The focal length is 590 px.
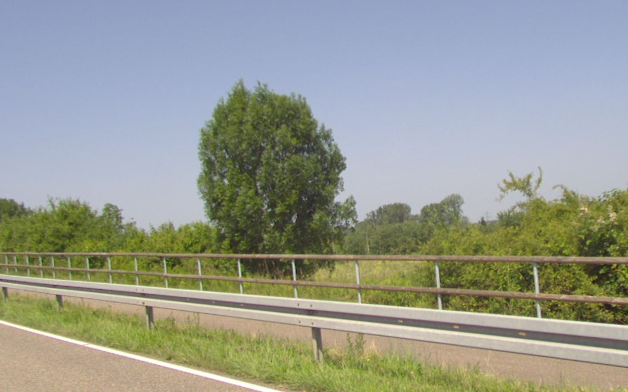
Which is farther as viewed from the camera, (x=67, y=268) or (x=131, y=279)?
(x=67, y=268)

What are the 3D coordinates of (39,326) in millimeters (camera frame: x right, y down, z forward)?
(-5103, 2392, 11440)

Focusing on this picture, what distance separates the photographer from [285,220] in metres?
17.3

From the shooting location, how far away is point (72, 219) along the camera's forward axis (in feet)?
95.8

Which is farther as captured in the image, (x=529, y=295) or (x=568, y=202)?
(x=568, y=202)

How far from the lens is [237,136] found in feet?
57.1

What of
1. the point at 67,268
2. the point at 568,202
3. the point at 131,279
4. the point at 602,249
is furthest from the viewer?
the point at 67,268

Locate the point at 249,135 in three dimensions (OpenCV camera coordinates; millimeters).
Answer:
(-1784, -1650, 16922)

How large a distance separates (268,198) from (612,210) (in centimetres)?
1019

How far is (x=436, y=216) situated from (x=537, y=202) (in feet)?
6.59

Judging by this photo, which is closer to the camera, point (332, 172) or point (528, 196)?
point (528, 196)

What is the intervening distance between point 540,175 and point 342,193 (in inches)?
319

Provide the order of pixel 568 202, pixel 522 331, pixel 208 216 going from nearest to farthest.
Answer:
pixel 522 331
pixel 568 202
pixel 208 216

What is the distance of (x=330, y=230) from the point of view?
60.5 feet

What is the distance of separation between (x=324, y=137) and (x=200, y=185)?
4325 mm

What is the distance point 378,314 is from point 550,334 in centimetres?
419

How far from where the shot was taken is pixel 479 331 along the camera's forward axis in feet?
30.8

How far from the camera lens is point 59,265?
27782 millimetres

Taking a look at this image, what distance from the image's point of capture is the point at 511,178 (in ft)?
38.6

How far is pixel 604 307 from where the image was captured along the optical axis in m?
8.01

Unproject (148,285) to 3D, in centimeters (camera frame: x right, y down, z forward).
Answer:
(-542, 290, 1991)

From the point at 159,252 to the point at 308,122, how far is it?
24.4 feet

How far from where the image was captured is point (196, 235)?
24126 millimetres
